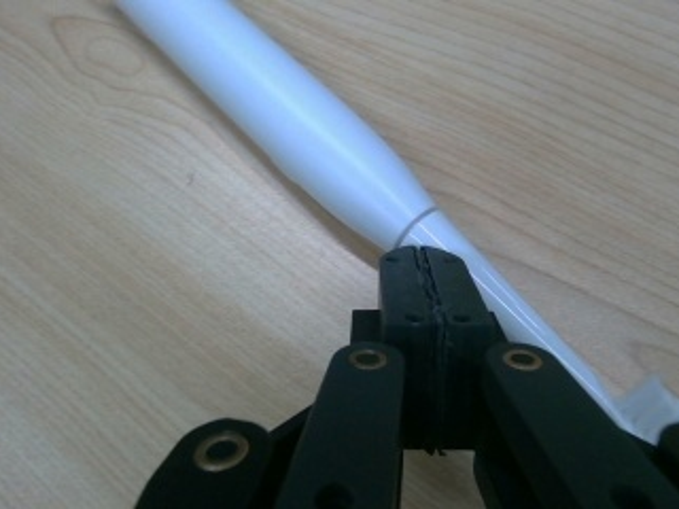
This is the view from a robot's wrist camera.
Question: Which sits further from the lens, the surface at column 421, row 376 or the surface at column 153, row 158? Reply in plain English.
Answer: My answer is the surface at column 153, row 158.

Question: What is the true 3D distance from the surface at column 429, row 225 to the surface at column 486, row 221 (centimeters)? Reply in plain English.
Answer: They're about 3.5 cm apart.

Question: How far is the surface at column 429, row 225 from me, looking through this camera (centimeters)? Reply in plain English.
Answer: Its depth is about 9.7 cm.

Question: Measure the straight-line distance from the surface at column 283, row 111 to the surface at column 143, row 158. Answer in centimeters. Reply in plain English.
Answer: Best guess: 5.0 cm.

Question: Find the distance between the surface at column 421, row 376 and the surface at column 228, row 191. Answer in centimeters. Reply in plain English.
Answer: Roughly 8.7 cm.

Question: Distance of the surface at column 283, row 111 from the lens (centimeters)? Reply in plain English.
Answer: Estimated at 12.9 cm.

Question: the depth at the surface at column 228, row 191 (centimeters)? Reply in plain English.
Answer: 13.9 cm or so.

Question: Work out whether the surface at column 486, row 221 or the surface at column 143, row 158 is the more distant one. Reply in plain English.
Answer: The surface at column 143, row 158, it's more distant.

